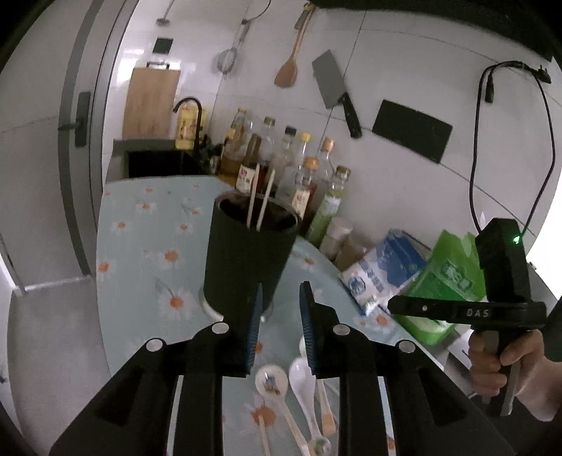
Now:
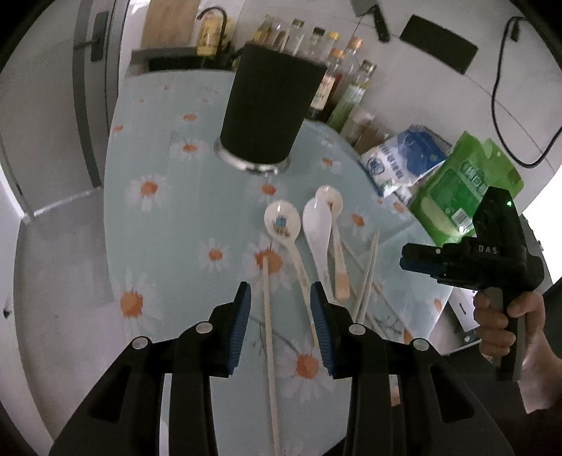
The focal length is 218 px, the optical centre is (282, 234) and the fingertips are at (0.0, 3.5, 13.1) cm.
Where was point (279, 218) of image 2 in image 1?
[268, 379]
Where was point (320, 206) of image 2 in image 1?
[303, 367]
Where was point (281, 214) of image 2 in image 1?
[270, 376]
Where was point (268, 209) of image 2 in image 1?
[258, 375]
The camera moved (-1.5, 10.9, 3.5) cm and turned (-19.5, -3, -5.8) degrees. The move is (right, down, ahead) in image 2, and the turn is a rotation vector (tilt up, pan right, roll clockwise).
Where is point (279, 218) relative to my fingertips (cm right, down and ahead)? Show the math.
Match in image 1: (268, 379)
Lens distortion: too large to triangulate
Depth by eye ≈ 24.0 cm
Right of the camera = (x - centre x) · depth / focal length = (279 - 282) · 24.0 / 218 = -0.3 cm
Down from the camera = (y - centre y) · depth / focal length = (218 - 234) · 24.0 / 218 = -1.8 cm
Offset = (right, down, depth) - fingertips = (-0.3, -1.8, 24.0) - (0.0, 3.5, 13.1) = (-0.3, -5.3, 10.9) cm
Would closing now pinch that exact spot? no
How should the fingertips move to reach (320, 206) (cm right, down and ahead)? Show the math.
Match in image 1: (303, 367)
Lens distortion: too large to triangulate
Depth by eye ≈ 24.1 cm
Right of the camera = (x - centre x) · depth / focal length = (320 - 282) · 24.1 / 218 = 4.2 cm
Down from the camera = (y - centre y) · depth / focal length = (206 - 234) · 24.1 / 218 = -3.1 cm
Offset = (right, down, depth) - fingertips = (4.2, -3.1, 24.1) - (0.0, 3.5, 13.1) = (4.2, -6.6, 11.0) cm
Would closing now pinch that exact spot? no
